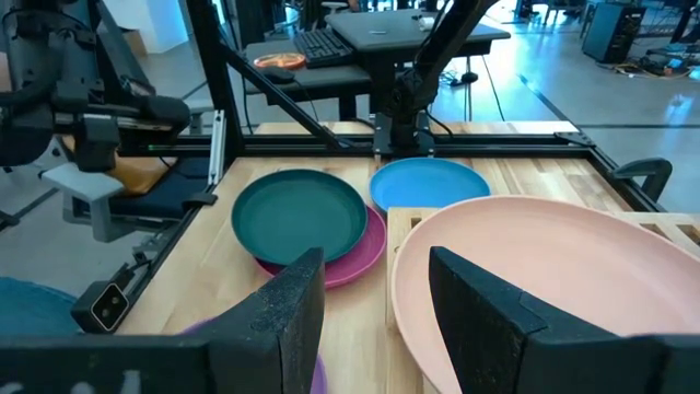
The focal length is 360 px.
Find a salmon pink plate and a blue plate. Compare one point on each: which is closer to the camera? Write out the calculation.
Salmon pink plate: pixel (594, 264), depth ≈ 25.0 cm
Blue plate: pixel (423, 182), depth ≈ 63.6 cm
Compare the depths: 25.0 < 63.6
Answer: salmon pink plate
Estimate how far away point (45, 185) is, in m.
2.37
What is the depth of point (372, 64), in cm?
102.3
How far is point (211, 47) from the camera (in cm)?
64.4
